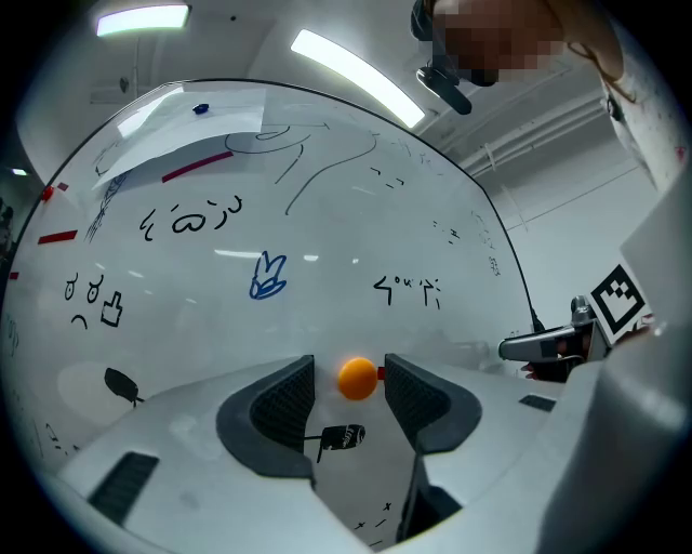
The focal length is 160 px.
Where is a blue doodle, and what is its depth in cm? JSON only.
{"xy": [267, 275], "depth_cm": 11.1}
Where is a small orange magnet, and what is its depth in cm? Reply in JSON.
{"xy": [356, 379], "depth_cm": 10.2}
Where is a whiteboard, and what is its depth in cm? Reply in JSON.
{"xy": [324, 206], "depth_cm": 15.3}
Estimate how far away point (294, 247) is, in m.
0.127
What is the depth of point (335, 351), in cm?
11.1
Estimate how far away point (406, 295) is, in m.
0.153
